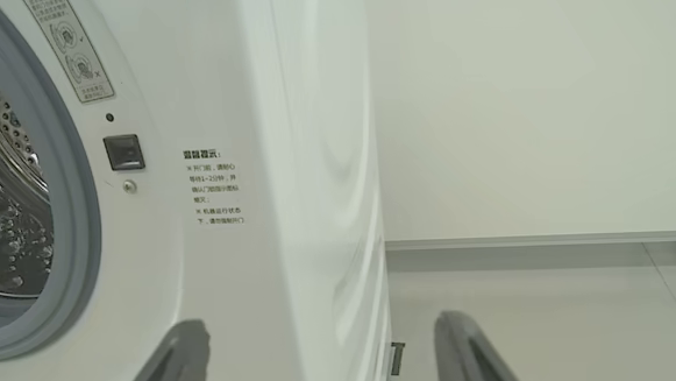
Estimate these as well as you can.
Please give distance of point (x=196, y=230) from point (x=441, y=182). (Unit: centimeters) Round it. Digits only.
68
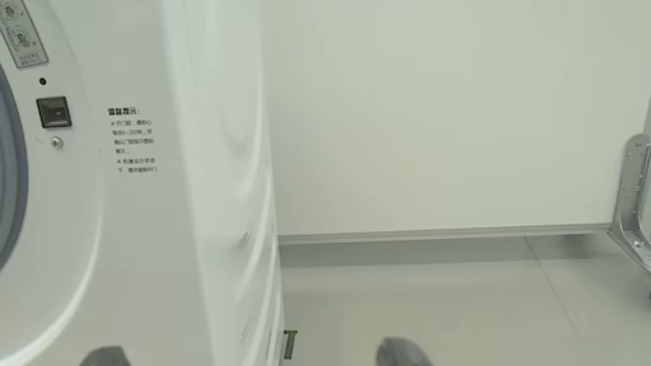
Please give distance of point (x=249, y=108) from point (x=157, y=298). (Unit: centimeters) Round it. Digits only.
27
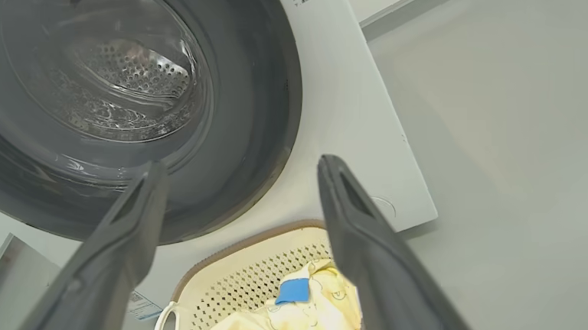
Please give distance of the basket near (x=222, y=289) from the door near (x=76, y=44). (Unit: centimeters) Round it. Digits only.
42
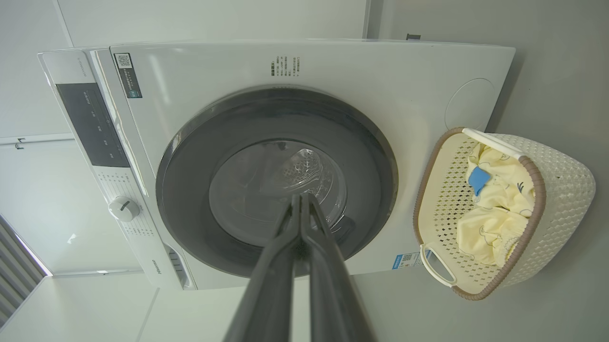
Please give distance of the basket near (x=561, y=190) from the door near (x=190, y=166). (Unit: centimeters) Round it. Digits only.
55
